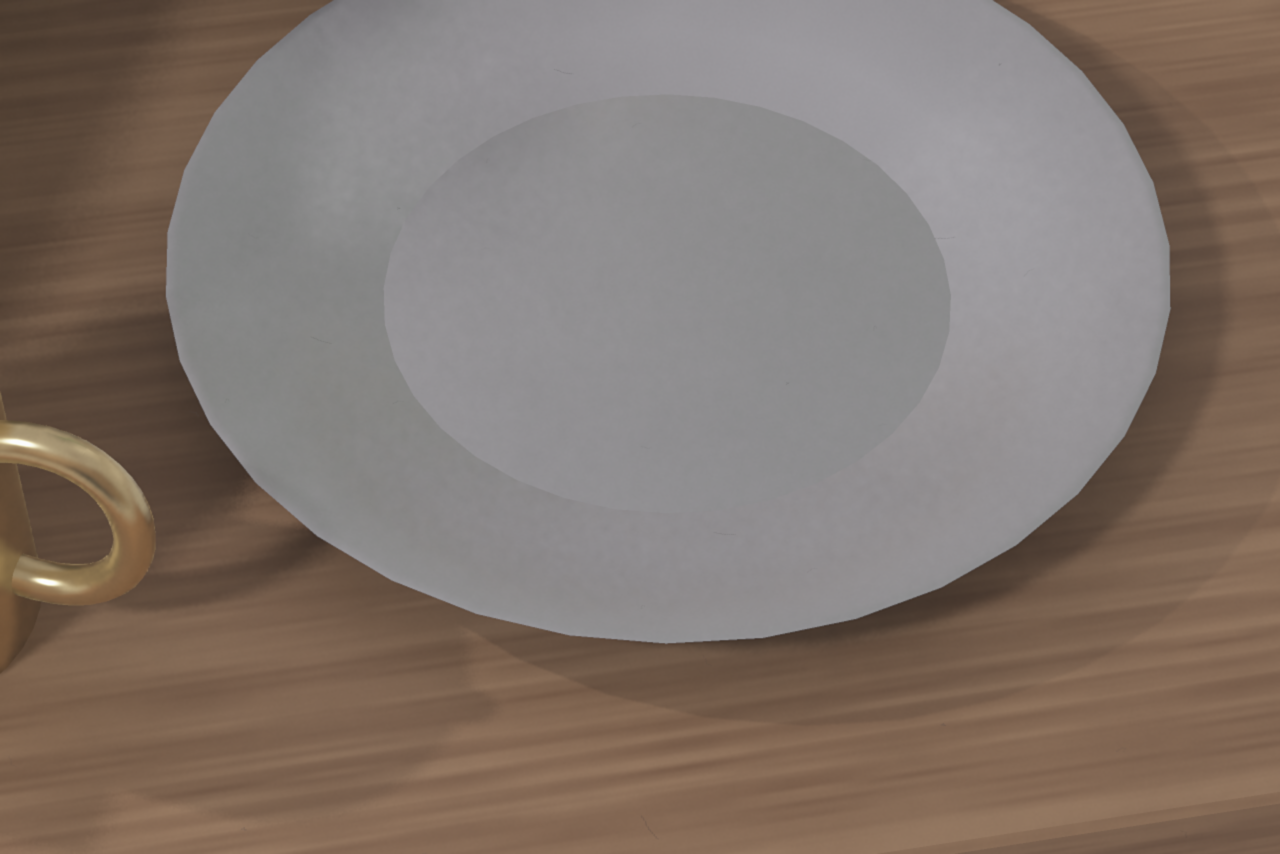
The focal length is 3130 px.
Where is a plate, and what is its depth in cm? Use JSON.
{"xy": [668, 299], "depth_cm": 83.8}
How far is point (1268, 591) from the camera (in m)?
0.782
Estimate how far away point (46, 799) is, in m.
0.739
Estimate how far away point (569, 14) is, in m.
0.897
